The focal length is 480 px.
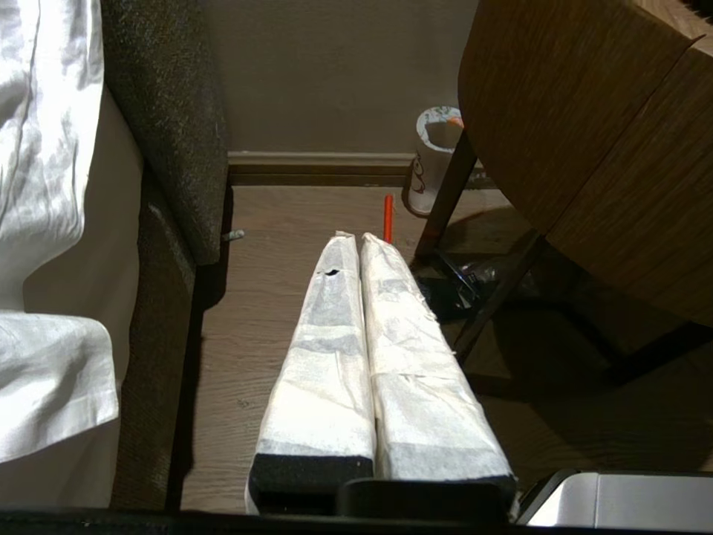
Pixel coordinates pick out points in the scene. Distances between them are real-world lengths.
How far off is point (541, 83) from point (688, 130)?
88mm

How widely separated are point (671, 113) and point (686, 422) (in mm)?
671

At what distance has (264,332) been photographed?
771 mm

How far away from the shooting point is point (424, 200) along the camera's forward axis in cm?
91.3

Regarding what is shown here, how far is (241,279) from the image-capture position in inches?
32.31

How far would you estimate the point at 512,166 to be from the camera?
357 mm

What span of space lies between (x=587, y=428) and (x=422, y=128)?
51.8cm

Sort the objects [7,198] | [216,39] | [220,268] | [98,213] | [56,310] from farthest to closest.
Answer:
[220,268]
[216,39]
[98,213]
[56,310]
[7,198]

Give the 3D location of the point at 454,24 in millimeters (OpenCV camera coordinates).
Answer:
(134, -335, 676)

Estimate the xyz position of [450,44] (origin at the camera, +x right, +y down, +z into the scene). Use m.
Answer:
(0.135, -0.321, 0.709)

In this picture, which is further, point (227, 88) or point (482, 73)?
point (227, 88)

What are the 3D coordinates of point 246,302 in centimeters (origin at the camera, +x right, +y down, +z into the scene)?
(-18.4, 6.0, 79.8)

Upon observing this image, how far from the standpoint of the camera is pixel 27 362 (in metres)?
0.189

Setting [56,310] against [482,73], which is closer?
[56,310]

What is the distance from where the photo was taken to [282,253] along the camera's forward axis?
86.2 cm

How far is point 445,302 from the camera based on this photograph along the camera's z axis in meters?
0.803

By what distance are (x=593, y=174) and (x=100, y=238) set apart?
1.151 ft

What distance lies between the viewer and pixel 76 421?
0.212 meters

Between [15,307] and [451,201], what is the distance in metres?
0.577

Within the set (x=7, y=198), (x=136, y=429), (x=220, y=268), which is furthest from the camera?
(x=220, y=268)

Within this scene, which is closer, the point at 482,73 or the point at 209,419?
the point at 482,73

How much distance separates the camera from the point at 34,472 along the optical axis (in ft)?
0.837

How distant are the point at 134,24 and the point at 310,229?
0.556 meters
